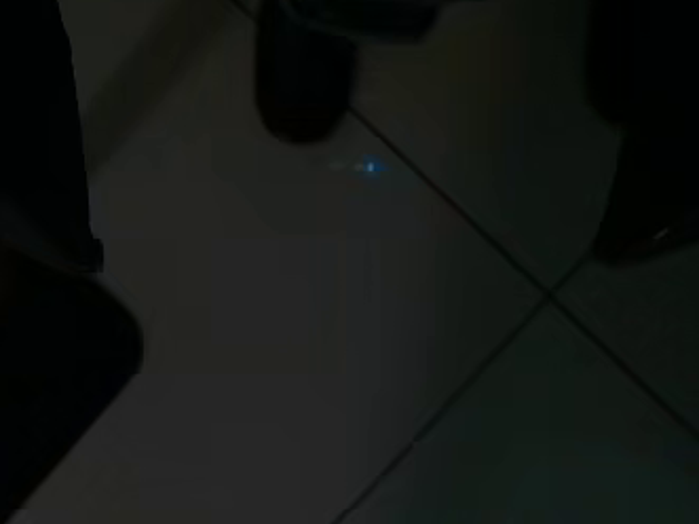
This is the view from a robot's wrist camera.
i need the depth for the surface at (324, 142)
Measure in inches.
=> Roughly 24.5 in.
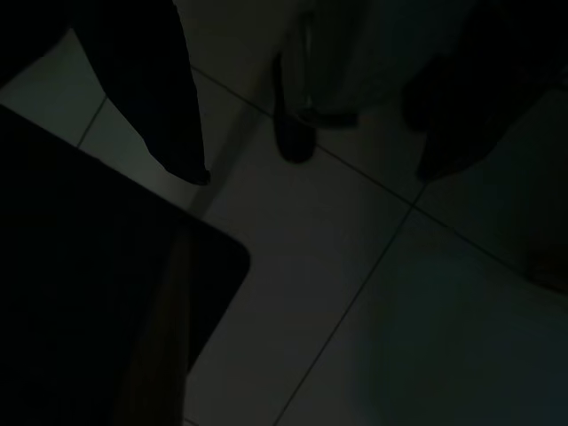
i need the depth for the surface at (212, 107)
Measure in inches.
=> Roughly 23.9 in.
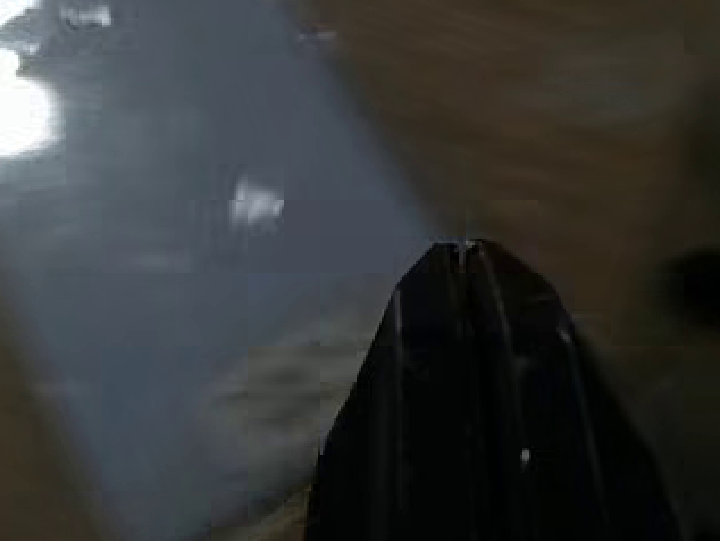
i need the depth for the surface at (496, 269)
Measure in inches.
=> Roughly 3.8 in.
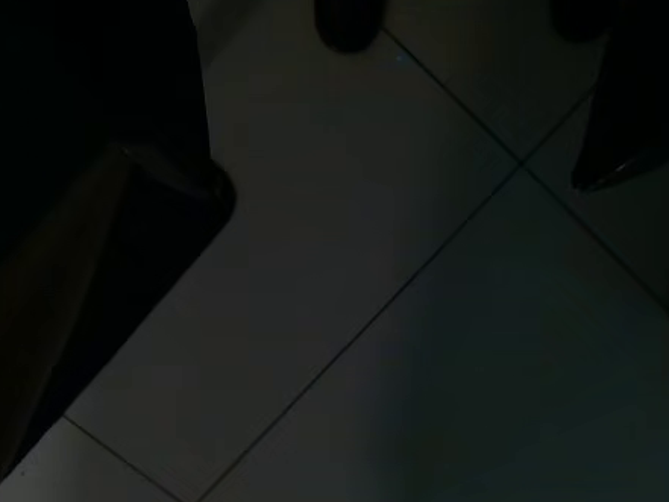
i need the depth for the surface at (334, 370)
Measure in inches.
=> Roughly 28.3 in.
